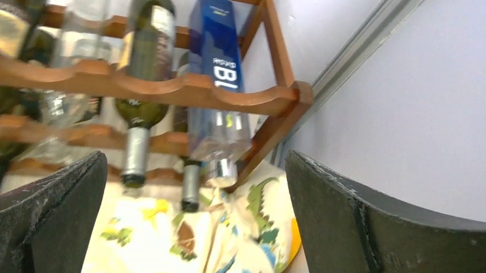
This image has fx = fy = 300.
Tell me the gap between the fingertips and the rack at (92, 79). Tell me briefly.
168 mm in a straight line.
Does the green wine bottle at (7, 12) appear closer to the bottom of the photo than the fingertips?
No.
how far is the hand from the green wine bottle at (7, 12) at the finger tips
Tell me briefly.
359 mm away.
